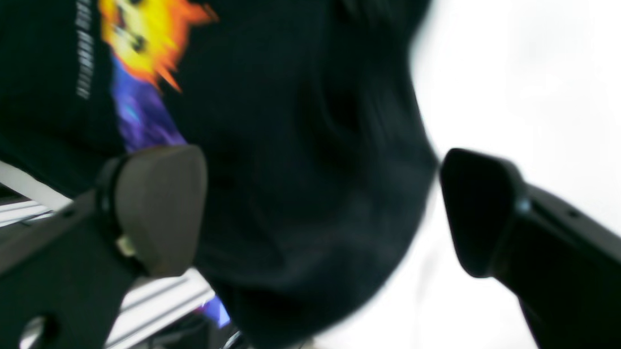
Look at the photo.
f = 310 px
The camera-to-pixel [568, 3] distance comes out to 174 mm.
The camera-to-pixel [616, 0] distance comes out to 167 mm.
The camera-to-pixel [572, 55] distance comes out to 179 mm.
